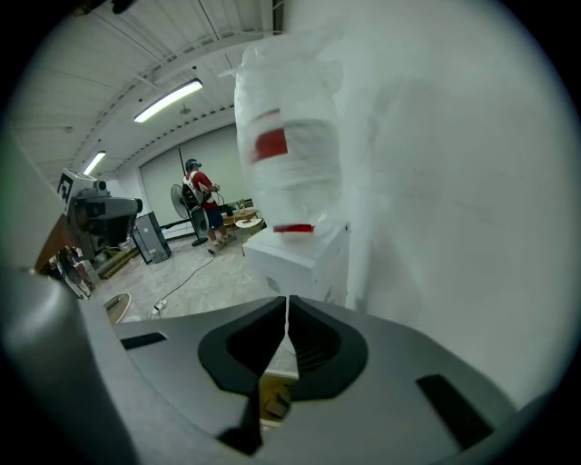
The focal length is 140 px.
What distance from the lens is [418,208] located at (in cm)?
24.4

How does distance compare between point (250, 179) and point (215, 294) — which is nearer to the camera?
point (250, 179)

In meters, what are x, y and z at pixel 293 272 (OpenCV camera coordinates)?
(0.009, 0.114, 0.352)

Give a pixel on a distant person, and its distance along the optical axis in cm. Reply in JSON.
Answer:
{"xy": [201, 203], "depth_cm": 192.0}

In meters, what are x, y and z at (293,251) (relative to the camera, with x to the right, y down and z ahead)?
(0.009, 0.058, 0.369)

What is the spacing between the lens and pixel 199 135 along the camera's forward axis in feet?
8.286

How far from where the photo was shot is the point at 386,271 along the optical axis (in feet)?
1.307

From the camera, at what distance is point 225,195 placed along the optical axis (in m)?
3.179

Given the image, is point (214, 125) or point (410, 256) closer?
point (410, 256)

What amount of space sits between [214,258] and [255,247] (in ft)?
6.665

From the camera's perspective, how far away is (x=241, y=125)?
0.276 meters

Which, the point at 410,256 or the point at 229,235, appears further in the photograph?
the point at 229,235

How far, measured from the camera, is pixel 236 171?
3.004 m

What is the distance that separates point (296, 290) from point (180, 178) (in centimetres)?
410.9

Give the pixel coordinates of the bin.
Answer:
(274,399)

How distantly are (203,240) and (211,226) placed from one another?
103.5 cm

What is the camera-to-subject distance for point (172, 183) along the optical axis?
114.31 inches

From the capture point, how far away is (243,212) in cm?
269.8

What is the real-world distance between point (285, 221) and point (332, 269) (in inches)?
8.41
